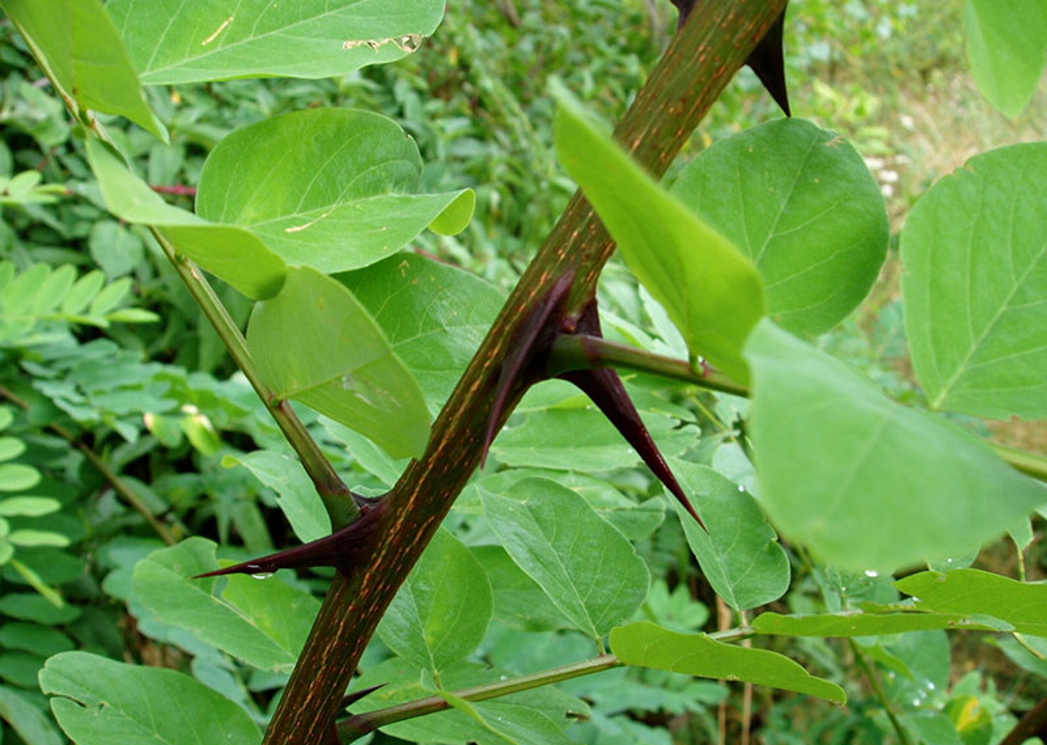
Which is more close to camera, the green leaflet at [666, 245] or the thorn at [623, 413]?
green leaflet
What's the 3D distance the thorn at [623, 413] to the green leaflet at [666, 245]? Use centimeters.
3.9
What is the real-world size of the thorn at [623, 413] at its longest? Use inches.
1.2
